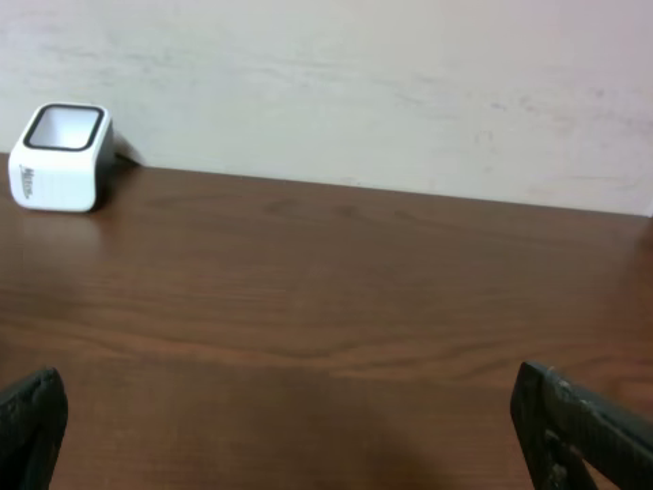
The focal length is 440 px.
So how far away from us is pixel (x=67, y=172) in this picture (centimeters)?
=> 42.7 cm
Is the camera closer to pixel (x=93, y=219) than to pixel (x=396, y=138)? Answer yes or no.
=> yes
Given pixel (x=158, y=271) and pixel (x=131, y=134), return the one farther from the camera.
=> pixel (x=131, y=134)
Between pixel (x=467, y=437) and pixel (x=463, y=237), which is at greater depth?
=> pixel (x=463, y=237)
